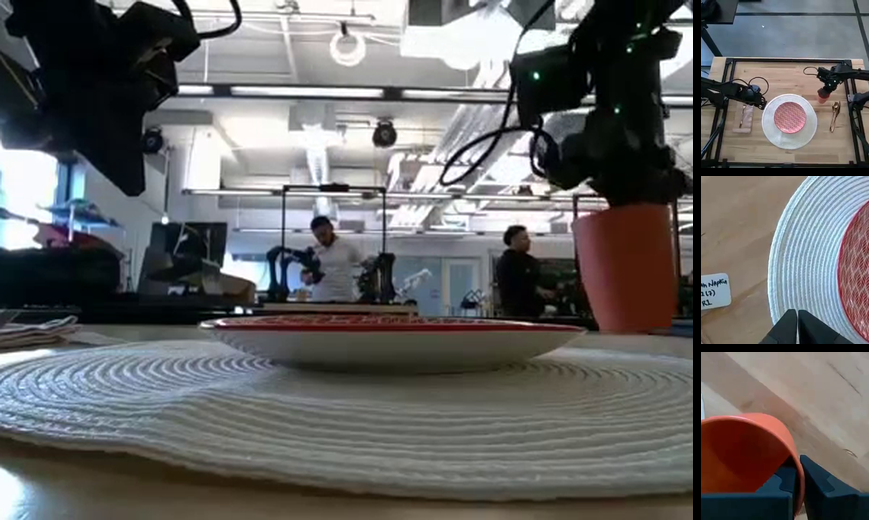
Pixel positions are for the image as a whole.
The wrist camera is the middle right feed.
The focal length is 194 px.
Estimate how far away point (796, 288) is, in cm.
23.3
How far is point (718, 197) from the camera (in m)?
0.205
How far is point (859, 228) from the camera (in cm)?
24.1
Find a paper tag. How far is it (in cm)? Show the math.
Location: (704, 291)
Edge pixels: (702, 275), (707, 309)
Apparent size = √((707 − 702)² + (309 − 275)²) = 34 px
Actual size ≈ 3.6 cm
Distance = focal length × actual size ÷ apparent size = 194 × 3.6 ÷ 34 = 20.5 cm
